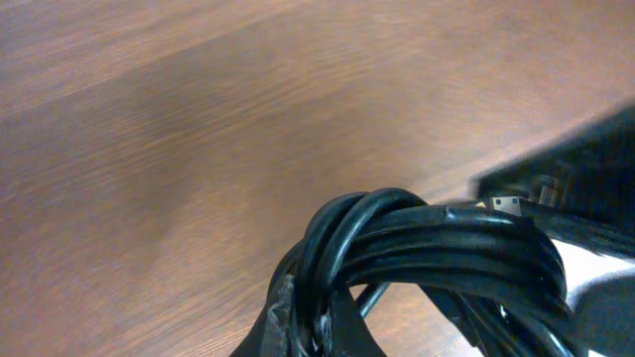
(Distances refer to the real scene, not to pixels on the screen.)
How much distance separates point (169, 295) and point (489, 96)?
38.7 centimetres

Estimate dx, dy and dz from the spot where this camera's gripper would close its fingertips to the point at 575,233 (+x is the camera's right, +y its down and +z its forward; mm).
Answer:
(105, -12, 33)

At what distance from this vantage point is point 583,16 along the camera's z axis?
374mm

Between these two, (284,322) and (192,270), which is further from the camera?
(192,270)

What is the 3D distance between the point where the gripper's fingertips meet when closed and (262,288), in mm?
229

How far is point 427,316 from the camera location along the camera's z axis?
30.9cm

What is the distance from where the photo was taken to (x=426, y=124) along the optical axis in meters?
0.342

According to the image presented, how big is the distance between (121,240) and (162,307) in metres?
0.076

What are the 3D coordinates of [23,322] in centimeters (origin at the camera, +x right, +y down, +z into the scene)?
(-27.0, 13.1, 29.2)

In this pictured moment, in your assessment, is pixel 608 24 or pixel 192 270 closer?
pixel 192 270

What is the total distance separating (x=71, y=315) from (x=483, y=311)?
35.1cm

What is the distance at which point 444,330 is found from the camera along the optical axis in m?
0.307

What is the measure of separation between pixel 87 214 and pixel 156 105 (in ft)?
0.415

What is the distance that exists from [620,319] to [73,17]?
47.6 cm

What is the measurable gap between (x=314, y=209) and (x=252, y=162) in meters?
0.079

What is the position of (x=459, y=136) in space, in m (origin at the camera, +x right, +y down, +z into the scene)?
(0.150, -0.046, 0.342)

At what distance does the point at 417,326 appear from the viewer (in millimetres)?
307

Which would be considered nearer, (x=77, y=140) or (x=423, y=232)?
(x=423, y=232)

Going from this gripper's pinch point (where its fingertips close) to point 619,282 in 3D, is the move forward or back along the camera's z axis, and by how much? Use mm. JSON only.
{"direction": "back", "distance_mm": 26}

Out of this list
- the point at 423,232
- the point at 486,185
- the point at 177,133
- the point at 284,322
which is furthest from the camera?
the point at 177,133

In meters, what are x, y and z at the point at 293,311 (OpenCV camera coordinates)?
(-0.006, 0.032, 0.077)

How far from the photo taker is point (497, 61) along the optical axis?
359 mm

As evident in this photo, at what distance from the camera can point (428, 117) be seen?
344 mm

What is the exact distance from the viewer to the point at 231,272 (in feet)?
1.010

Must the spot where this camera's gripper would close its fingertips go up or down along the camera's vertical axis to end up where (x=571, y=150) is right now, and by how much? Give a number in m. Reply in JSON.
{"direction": "up", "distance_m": 0.044}

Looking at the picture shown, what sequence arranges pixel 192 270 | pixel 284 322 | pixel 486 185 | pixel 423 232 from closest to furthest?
pixel 284 322 → pixel 423 232 → pixel 486 185 → pixel 192 270

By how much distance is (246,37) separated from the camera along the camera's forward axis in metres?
0.350
